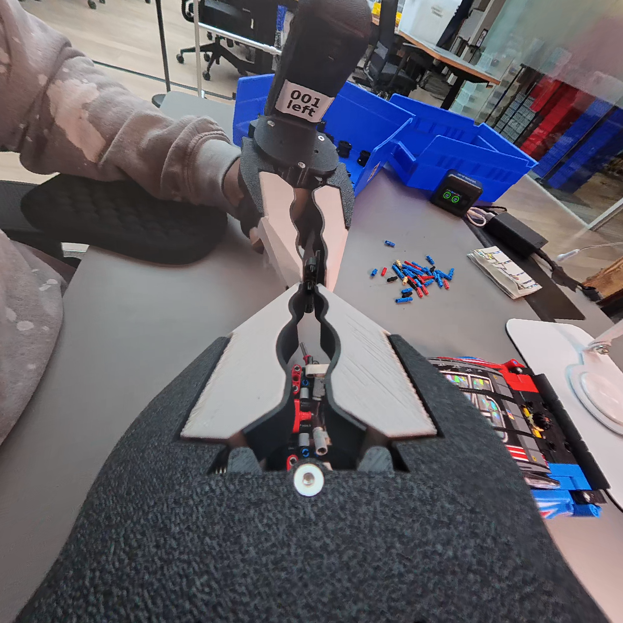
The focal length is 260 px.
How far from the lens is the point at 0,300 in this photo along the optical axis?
163 millimetres

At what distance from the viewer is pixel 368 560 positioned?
1.65 inches

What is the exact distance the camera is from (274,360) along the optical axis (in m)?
0.085

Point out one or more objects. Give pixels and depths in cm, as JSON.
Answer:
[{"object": "black beam", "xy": [308, 274], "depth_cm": 17.7}, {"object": "folded booklet", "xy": [502, 276], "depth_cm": 41.2}]

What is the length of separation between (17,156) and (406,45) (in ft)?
10.785

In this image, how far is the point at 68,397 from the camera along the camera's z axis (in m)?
0.178

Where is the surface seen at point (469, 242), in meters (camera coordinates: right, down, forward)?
(0.288, -0.126, 0.477)

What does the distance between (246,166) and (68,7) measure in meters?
4.601

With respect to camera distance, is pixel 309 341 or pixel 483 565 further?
pixel 309 341

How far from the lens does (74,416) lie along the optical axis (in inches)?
6.79

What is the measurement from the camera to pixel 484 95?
4525 mm

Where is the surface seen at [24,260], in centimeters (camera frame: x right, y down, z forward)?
(-22.2, -4.0, 20.3)

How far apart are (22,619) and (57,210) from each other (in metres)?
0.323

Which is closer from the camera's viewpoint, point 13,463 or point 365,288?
point 13,463

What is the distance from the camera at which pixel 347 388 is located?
7.6cm

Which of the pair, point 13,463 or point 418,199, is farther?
point 418,199

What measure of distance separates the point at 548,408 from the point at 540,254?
1.349 feet

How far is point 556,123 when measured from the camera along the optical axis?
363.2 centimetres
